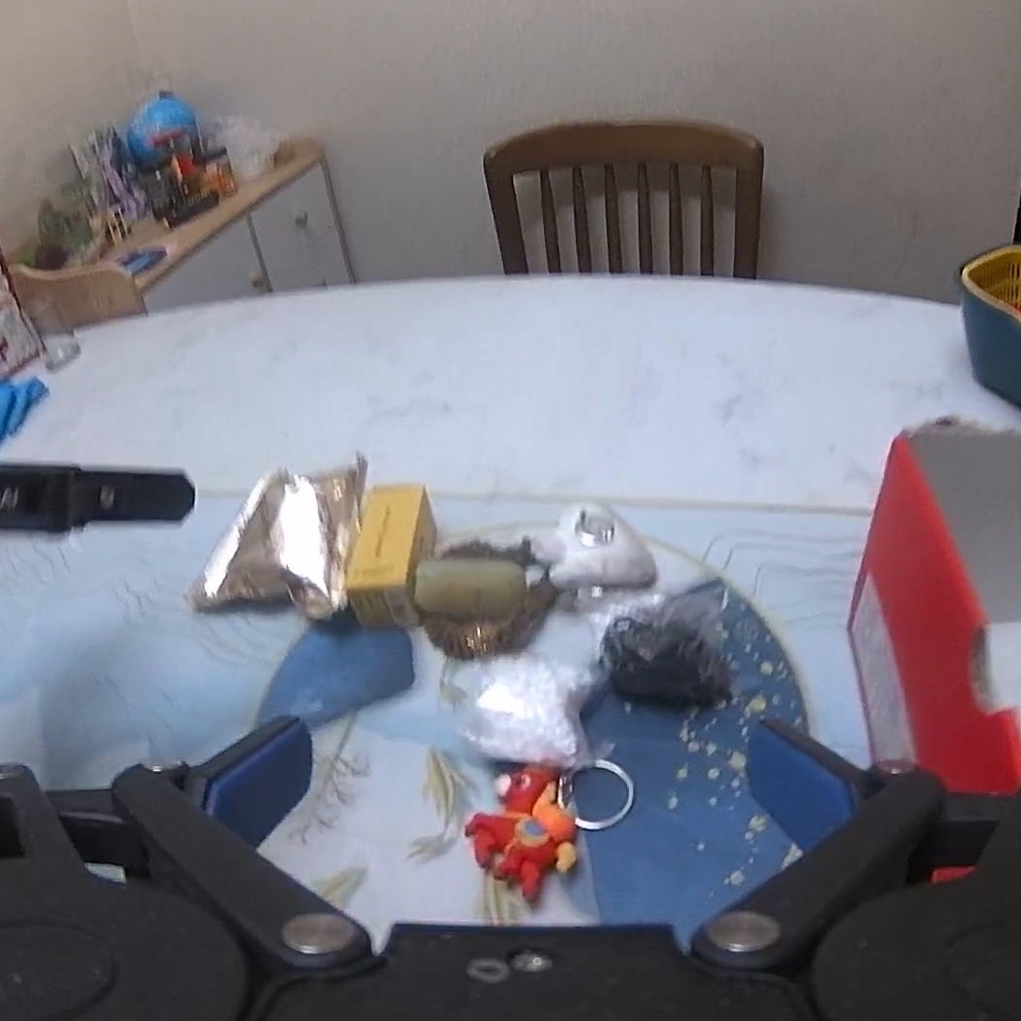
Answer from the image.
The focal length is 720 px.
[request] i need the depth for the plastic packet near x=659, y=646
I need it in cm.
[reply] 27.8 centimeters or so.
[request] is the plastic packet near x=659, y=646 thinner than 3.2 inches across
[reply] yes
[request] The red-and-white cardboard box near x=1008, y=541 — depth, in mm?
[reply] It's about 266 millimeters away.
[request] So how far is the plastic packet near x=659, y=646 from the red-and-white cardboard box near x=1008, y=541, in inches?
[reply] Somewhere around 6.5 inches.
